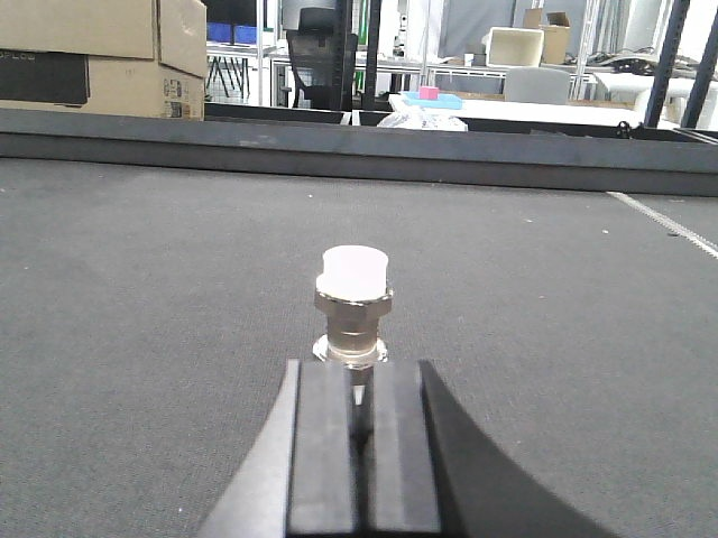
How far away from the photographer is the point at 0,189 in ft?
2.400

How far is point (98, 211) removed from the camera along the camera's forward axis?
0.701m

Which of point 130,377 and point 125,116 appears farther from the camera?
point 125,116

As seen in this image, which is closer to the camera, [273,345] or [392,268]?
[273,345]

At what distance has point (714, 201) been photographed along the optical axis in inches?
33.34

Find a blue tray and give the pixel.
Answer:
(440,102)

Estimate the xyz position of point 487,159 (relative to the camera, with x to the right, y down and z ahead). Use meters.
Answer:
(0.215, -0.152, 0.922)

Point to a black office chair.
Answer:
[321, 62]

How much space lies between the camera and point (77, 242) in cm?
60.8

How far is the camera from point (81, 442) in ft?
1.051

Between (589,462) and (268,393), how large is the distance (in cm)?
19.8

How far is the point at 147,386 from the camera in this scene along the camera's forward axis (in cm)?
37.1

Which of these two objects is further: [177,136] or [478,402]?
[177,136]

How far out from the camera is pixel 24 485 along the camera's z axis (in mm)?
292

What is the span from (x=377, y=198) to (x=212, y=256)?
29.7cm

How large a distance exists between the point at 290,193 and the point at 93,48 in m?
0.367

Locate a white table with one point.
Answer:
(539, 112)

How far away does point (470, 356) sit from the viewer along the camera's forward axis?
41.7 centimetres

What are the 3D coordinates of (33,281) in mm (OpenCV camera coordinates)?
(-301, 29, 518)

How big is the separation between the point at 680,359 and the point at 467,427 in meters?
0.408
